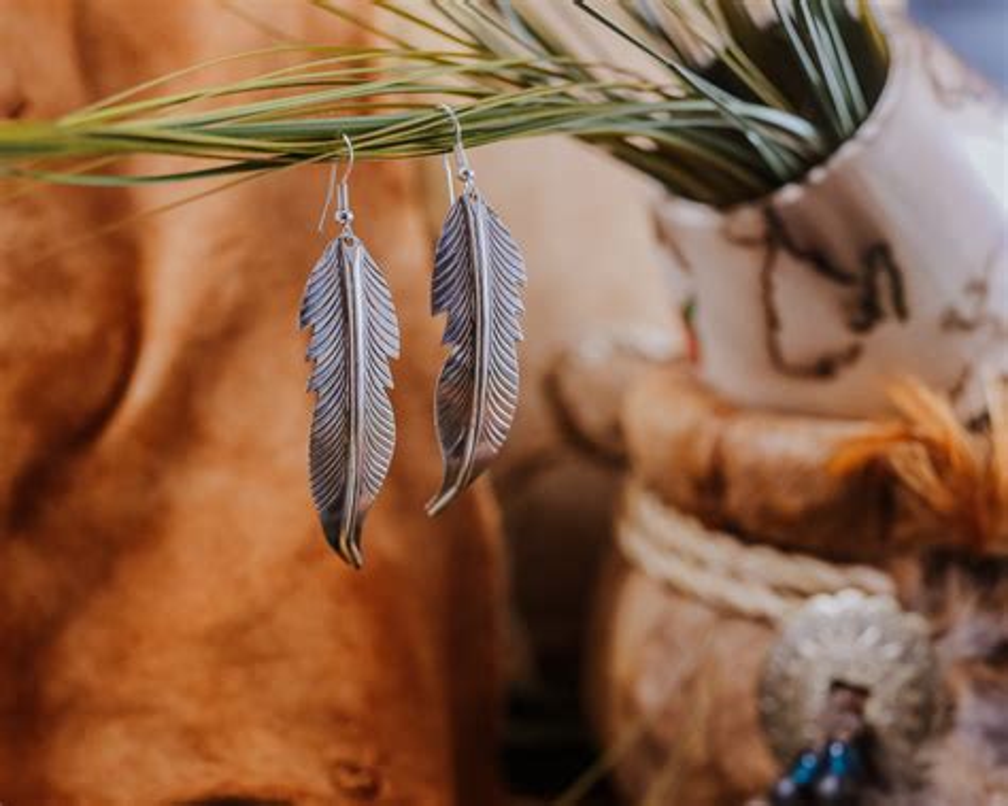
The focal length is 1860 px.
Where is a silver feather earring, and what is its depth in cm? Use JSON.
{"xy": [347, 375], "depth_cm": 28.9}
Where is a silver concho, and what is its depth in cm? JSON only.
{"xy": [860, 664], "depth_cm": 37.5}
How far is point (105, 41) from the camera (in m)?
0.37
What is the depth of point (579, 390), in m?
0.50
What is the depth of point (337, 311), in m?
0.29
